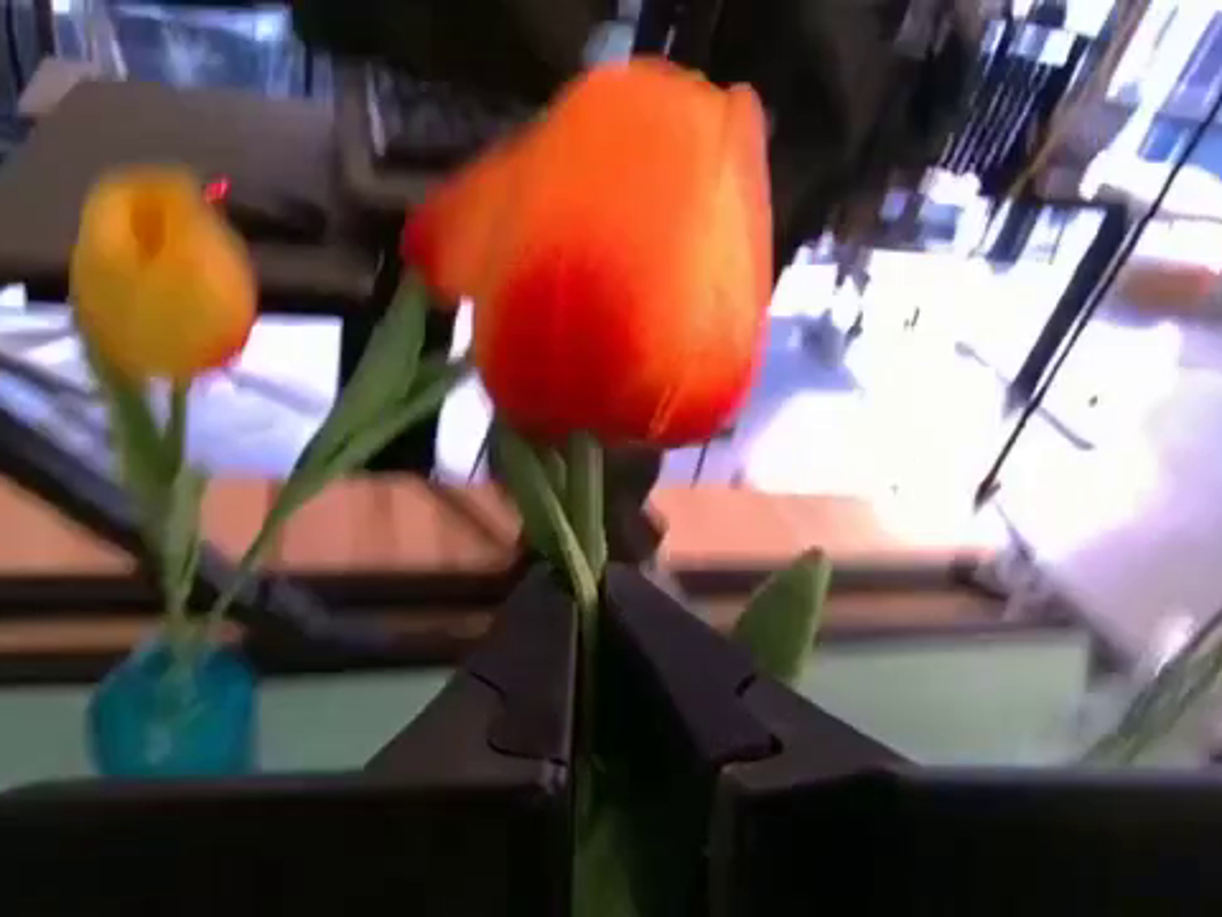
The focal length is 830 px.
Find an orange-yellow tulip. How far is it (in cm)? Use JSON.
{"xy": [594, 230], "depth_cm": 9.7}
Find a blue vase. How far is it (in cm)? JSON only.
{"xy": [169, 704], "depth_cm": 31.3}
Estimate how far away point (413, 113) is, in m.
0.744
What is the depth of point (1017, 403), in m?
2.928
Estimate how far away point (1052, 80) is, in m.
1.924
